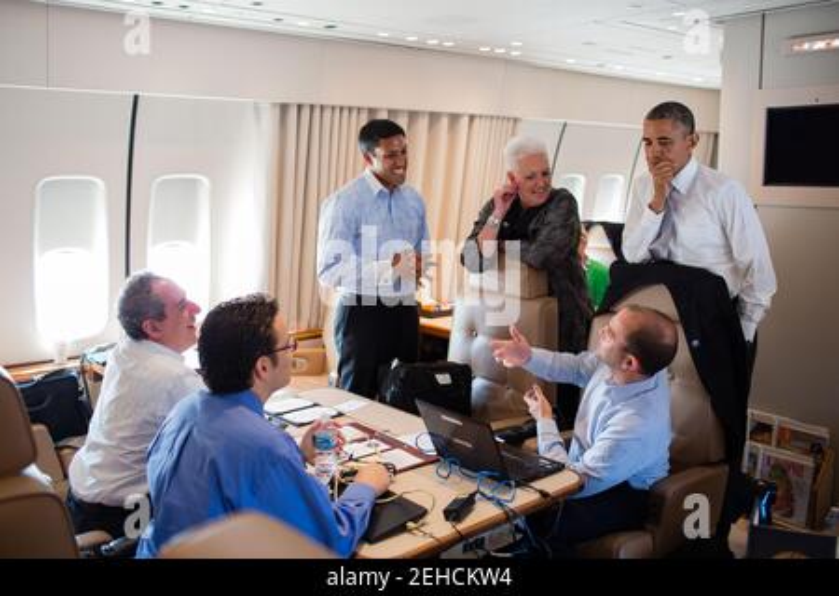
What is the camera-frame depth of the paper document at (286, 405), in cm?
315.2
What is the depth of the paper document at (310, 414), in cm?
302.5
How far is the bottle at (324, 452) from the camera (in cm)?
245.9
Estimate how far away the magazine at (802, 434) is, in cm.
405.9
